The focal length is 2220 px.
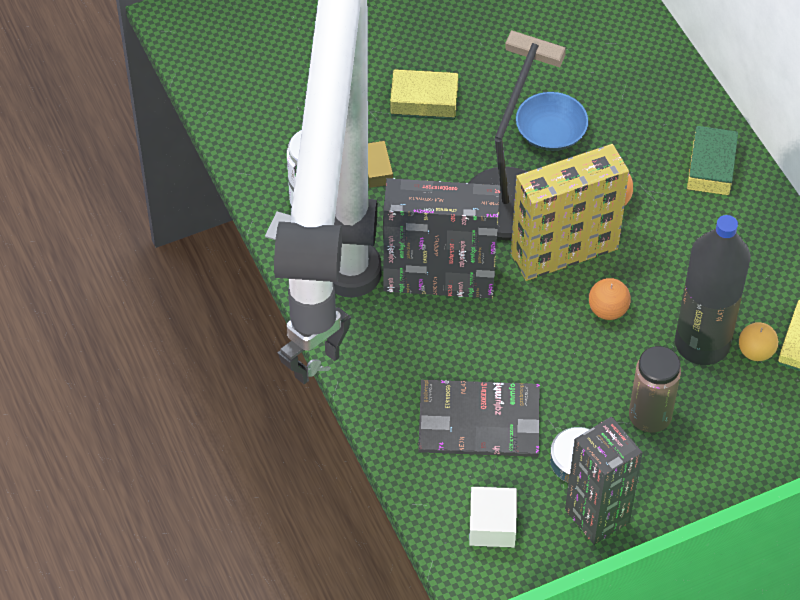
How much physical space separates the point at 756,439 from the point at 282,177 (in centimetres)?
89.3

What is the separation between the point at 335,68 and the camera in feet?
9.50

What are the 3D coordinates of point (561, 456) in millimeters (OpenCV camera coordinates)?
(242, 235, 3327)

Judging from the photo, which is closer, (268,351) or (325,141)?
(325,141)

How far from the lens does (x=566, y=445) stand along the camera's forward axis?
3338mm

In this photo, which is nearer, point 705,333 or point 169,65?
point 705,333

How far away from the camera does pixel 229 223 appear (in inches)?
177.35

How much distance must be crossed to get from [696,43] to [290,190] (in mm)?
772

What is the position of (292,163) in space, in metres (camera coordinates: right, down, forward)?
(-0.171, -0.217, 3.529)

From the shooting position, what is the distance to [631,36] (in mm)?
3849

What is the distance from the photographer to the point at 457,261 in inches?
136.09

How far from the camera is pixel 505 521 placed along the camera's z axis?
10.661 ft

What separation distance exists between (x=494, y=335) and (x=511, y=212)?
0.23 metres

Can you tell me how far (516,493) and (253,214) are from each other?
687 mm

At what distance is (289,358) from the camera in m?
2.93

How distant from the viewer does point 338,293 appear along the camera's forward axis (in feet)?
11.57

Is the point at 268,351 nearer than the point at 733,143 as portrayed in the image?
No
